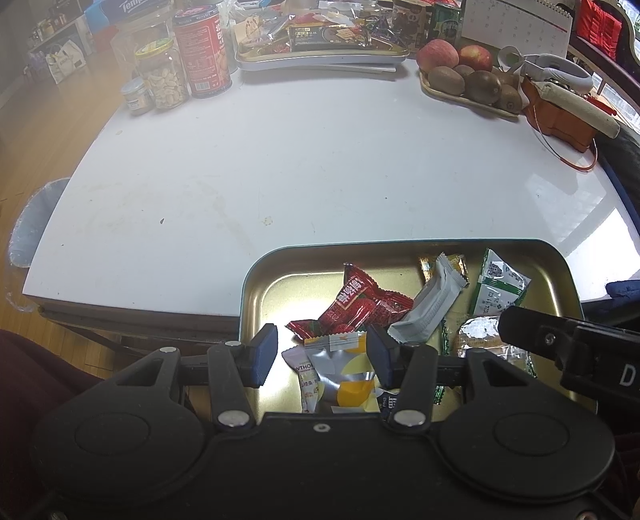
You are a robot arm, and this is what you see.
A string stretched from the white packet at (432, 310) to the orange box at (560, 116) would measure 0.466 metres.
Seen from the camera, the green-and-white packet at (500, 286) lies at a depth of 0.219 metres.
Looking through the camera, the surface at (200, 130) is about 0.374 metres away.
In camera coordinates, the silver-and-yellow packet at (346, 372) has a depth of 0.189 metres.
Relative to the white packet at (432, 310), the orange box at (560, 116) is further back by 0.137 metres.
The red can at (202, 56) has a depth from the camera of 0.353 metres.
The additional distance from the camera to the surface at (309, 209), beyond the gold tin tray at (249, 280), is 0.074 metres.
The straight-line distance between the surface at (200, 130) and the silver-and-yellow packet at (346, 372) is 0.374 metres.
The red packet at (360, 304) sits 0.209 metres from the camera.
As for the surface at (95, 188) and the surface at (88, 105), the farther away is the surface at (88, 105).
